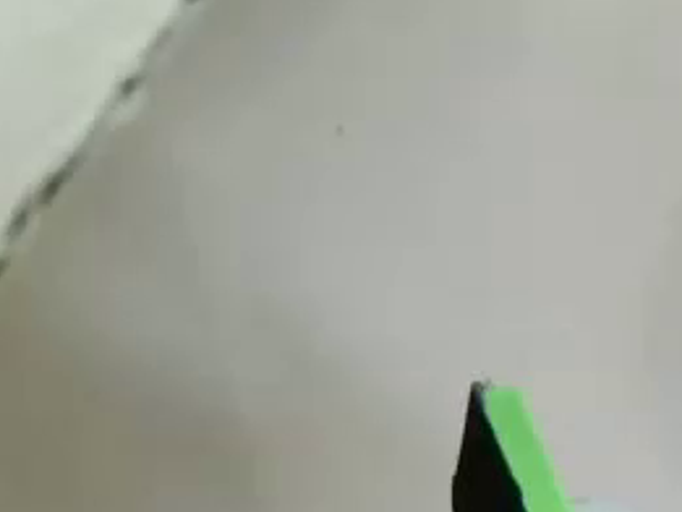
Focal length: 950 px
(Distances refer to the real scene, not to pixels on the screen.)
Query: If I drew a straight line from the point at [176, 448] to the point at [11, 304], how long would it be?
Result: 6.0 centimetres
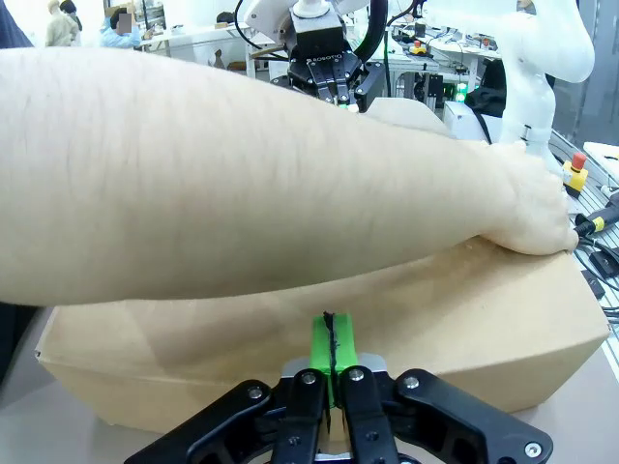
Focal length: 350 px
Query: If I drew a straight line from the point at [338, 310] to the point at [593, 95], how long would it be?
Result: 352.0 centimetres
